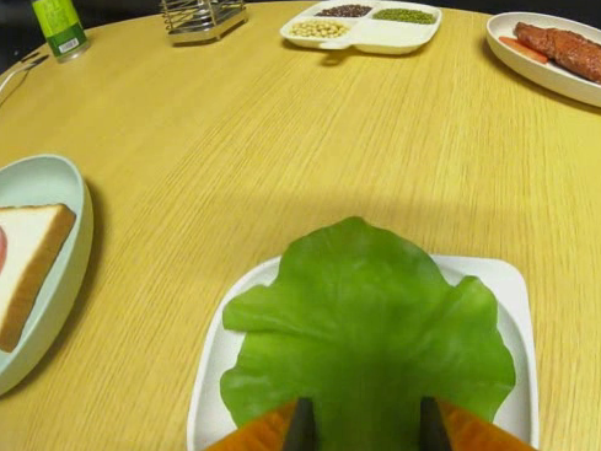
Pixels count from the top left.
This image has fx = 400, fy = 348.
Locate a big green lettuce leaf with one point.
=> x=361, y=333
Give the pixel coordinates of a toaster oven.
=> There isn't a toaster oven in this view.
Point to a white square tray, then give the depth in meters.
=> x=511, y=296, 0.166 m
